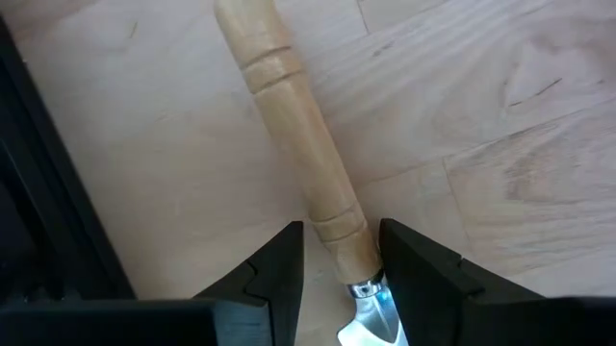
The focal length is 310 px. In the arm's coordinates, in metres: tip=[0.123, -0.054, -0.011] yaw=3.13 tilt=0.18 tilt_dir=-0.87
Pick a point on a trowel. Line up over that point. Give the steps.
Trowel: at (300, 164)
Spot straight below the gripper: (339, 230)
Gap right in the image: about -0.012 m
Gap up in the image: about 0.024 m
Image right, in the arm's axes = (cos(yaw), sin(yaw)) = (cos(3.13), sin(3.13)) = (-1.000, 0.012)
Image up, in the arm's axes = (-sin(yaw), cos(yaw)) = (-0.012, -1.000)
Move = gap right * image right + gap up * image up = -0.012 * (-1.000, 0.012) + 0.024 * (-0.012, -1.000) = (0.012, -0.024) m
Goal = tip + move = (0.123, -0.054) + (0.012, -0.024) = (0.135, -0.078) m
Length of the move = sqrt(0.012^2 + (-0.024)^2) = 0.027 m
Lined up before moving (within 0.02 m)? 0.027 >= 0.02, so no
